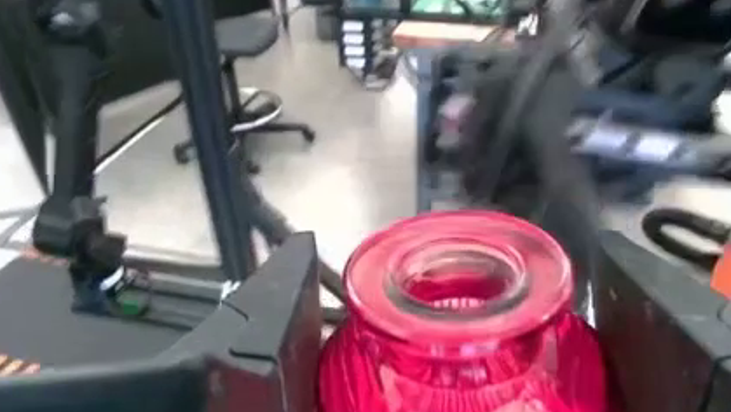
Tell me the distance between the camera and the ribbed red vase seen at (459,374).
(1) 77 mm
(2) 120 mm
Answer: 1
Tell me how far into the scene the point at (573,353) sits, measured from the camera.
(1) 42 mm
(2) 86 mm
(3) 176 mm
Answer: 2
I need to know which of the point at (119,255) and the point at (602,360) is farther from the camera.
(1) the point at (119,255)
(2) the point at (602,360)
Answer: 1
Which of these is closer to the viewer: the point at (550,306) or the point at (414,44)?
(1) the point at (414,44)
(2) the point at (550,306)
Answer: 2
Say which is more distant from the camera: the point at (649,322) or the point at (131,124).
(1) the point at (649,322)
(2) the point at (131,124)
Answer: 2
